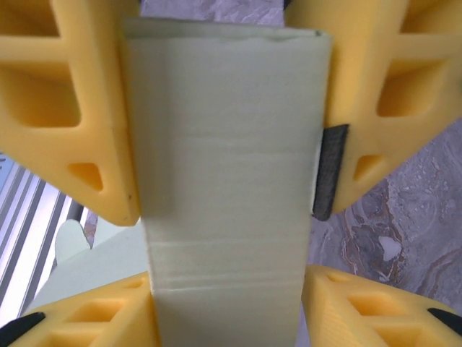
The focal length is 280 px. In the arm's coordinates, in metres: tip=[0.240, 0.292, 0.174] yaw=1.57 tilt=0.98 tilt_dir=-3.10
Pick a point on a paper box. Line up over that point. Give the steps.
Paper box: pixel (227, 144)
Going straight down, the gripper lands at: (235, 280)
Error right in the image ≈ 0.002 m
Error up in the image ≈ 0.017 m
Image right, in the arm's axes = (cos(yaw), sin(yaw)) = (cos(1.57), sin(1.57)) = (0.001, 1.000)
Image up, in the arm's axes = (-sin(yaw), cos(yaw)) = (-1.000, 0.001)
Move = error right * image right + error up * image up = 0.002 * (0.001, 1.000) + 0.017 * (-1.000, 0.001) = (-0.017, 0.002) m
New position = tip + move = (0.240, 0.292) + (-0.017, 0.002) = (0.223, 0.294) m
Length of the move = sqrt((-0.017)^2 + 0.002^2) = 0.017 m
Lined up before moving (within 0.02 m)? 0.017 < 0.02, so yes
